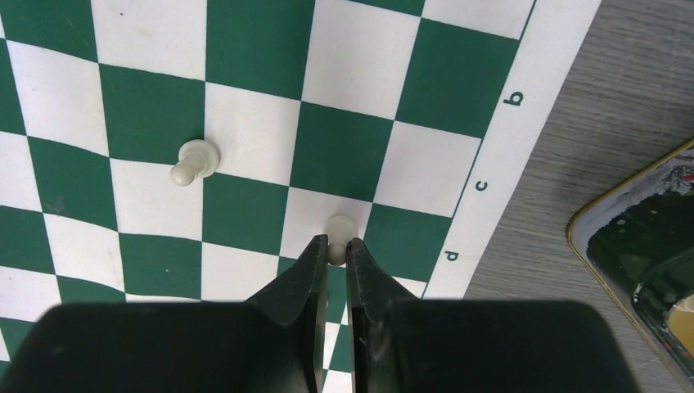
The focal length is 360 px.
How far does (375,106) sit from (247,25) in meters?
0.05

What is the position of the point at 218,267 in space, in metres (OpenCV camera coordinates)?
(-0.061, 0.033, 0.173)

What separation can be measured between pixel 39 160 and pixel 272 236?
0.341 ft

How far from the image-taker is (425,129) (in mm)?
141

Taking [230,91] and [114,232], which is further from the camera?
[114,232]

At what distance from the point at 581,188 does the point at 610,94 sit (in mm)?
40

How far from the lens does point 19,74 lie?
0.13m

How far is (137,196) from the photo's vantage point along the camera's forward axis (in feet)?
0.51

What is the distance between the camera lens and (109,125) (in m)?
0.14

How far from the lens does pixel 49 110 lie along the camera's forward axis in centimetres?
14.0

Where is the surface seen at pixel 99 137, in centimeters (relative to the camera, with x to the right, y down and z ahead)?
(-10.0, -2.6, 14.4)

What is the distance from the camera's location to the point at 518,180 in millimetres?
150

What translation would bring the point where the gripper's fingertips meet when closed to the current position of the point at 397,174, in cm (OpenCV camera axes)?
(2.6, -2.9, 0.0)

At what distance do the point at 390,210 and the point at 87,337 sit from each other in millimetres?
134

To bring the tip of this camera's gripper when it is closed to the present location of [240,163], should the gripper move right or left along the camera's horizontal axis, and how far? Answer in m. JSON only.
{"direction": "left", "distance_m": 0.040}

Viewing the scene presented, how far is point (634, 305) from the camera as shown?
0.413 feet

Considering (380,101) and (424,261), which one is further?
(424,261)

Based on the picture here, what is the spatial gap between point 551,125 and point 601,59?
1.08 inches

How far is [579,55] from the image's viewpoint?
12.8cm

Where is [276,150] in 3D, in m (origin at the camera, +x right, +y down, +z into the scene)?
(-0.027, -0.021, 0.146)

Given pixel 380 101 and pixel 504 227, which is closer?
pixel 380 101

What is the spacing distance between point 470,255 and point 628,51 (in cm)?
10.0

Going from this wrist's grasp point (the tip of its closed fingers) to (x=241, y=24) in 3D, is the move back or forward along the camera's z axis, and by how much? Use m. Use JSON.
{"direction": "back", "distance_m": 0.024}

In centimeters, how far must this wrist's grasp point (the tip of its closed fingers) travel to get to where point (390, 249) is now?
3.1

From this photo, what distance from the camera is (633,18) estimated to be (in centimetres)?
12.3
